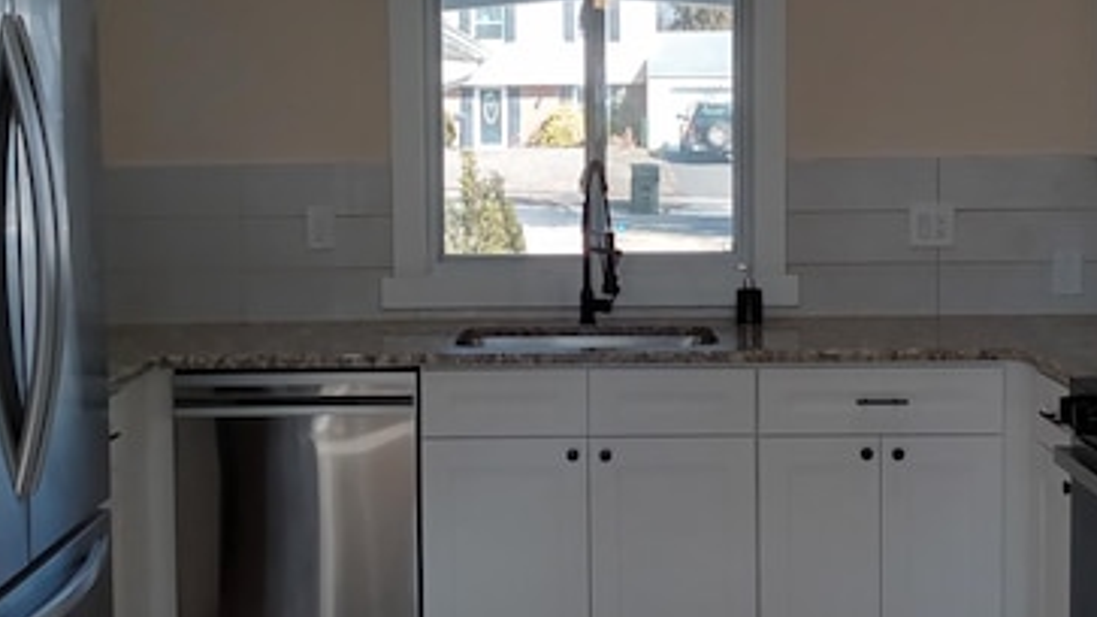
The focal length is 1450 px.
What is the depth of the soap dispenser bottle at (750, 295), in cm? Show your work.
Edges: (747, 269), (746, 327)
Actual size ≈ 16.2 cm
Size in pixels = √((747 - 746)² + (327 - 269)²) = 58 px
Distance from the camera = focal length × actual size / size in pixels = 1450 × 16.2 / 58 = 405.0 cm
